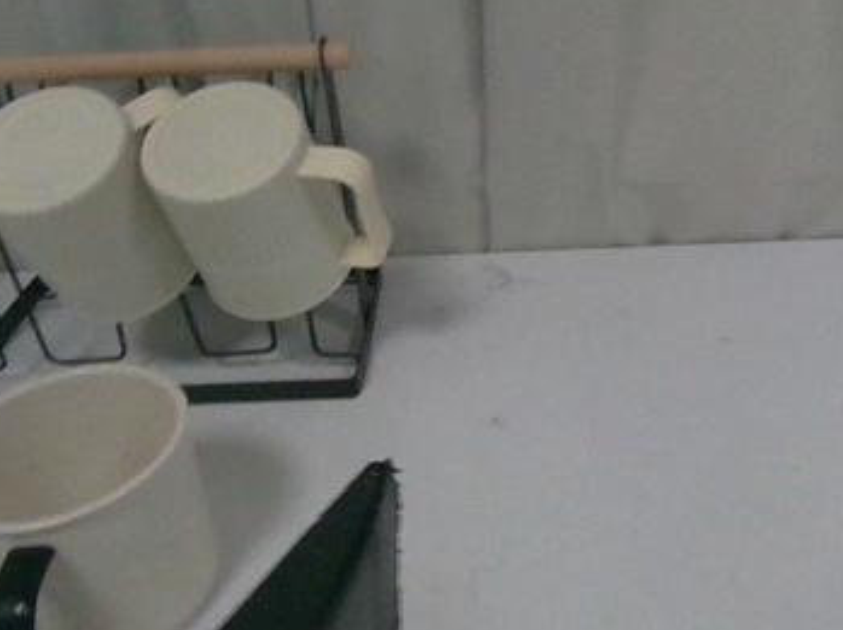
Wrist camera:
Query: Check the distance from my fingertips to the small white mug at (49, 170).
Result: 39.7 centimetres.
Query: How much space is there between your fingertips and the cup at (71, 483)?
Result: 37.4 centimetres.
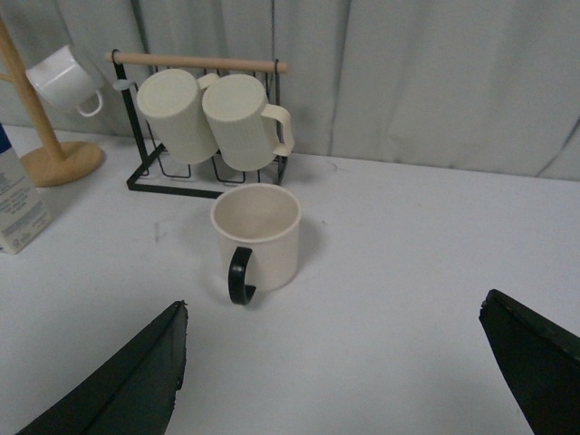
Query: Check the distance from my fingertips to the cup at (255, 217).
Result: 33.7 centimetres.
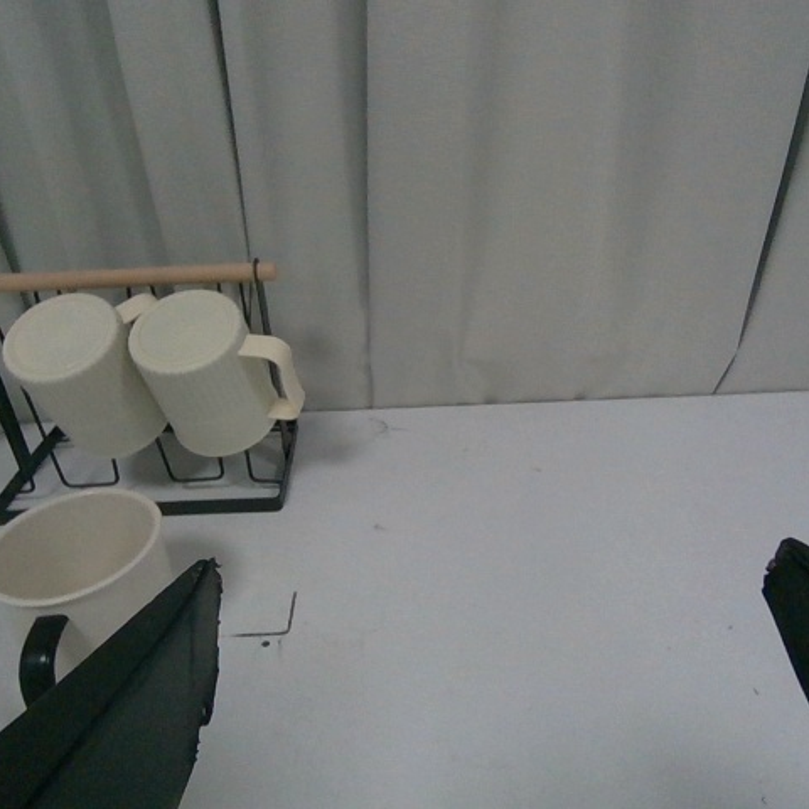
Query: Check the distance from my fingertips to the cup at (196, 353).
Result: 35.5 centimetres.
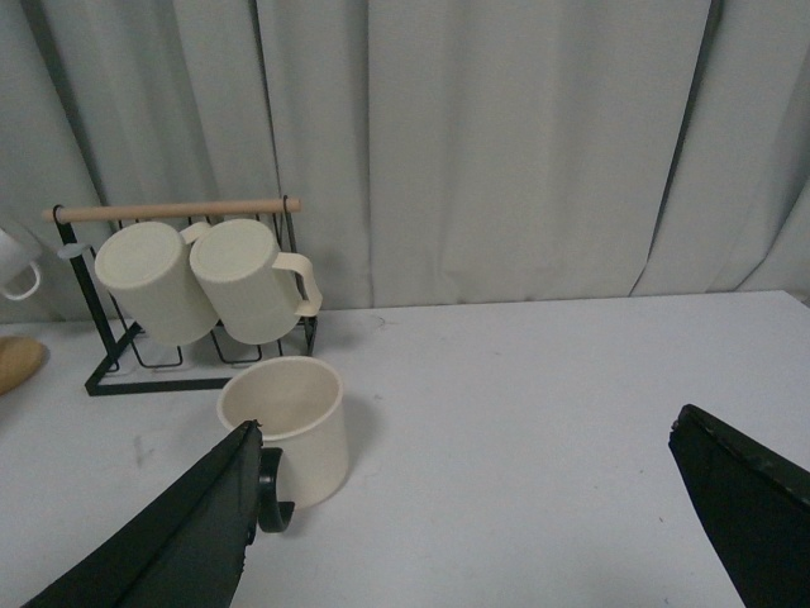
Query: Check the distance from my fingertips to the cup at (291, 393).
Result: 34.9 centimetres.
